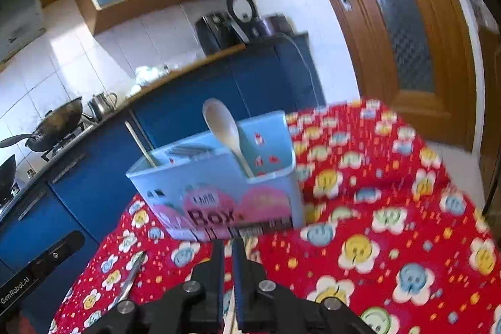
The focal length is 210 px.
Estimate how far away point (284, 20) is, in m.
1.017
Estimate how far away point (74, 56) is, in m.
0.789
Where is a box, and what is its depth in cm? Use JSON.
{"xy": [224, 192], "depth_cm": 20.9}
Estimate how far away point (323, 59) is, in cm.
113.5
